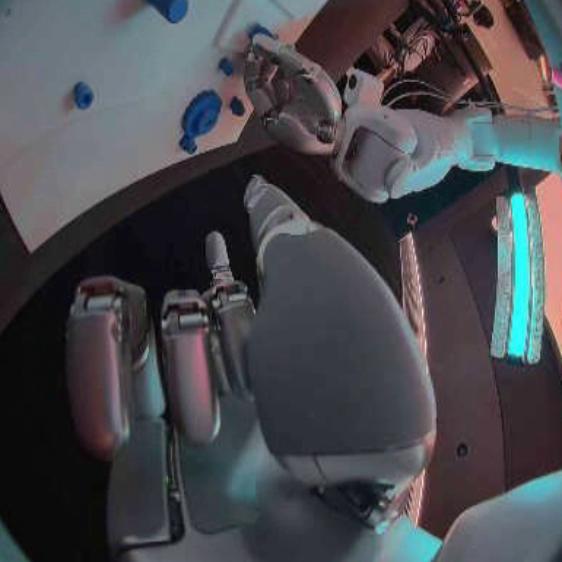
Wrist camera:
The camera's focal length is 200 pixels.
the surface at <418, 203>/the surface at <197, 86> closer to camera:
The surface at <197, 86>
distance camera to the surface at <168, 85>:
14.1 cm
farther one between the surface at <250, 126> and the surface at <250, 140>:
The surface at <250, 140>
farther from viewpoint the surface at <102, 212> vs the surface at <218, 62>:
The surface at <102, 212>
